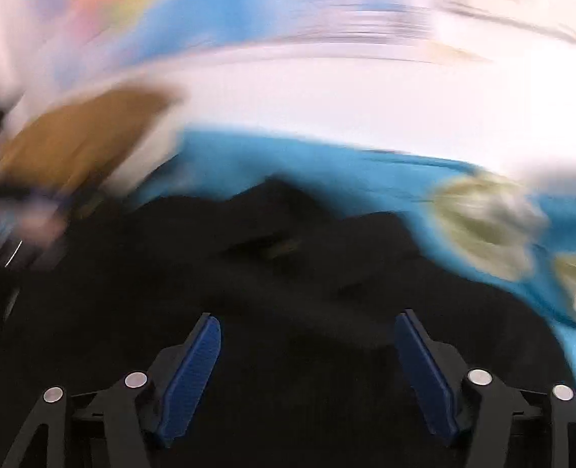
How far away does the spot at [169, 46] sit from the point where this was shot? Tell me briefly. Around 34.0 cm.
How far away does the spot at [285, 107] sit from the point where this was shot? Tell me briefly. Around 31.9 cm.
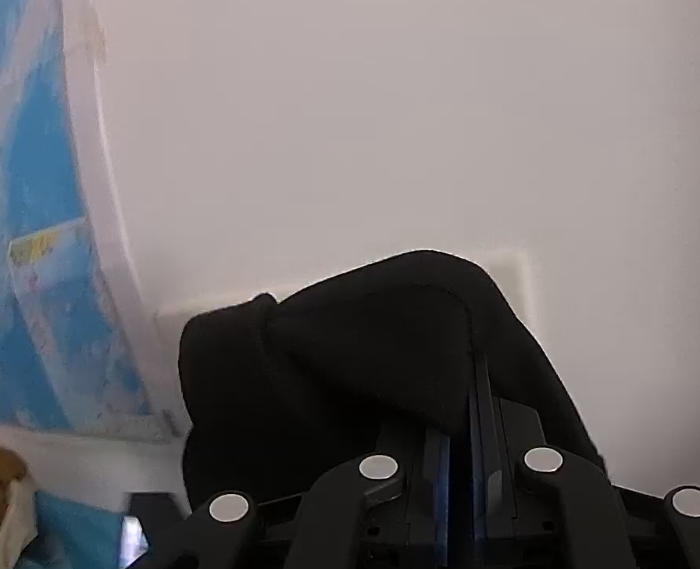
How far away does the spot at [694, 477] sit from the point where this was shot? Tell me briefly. Around 28.3 cm.
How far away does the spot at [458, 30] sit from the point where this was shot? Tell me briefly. Around 22.2 cm.
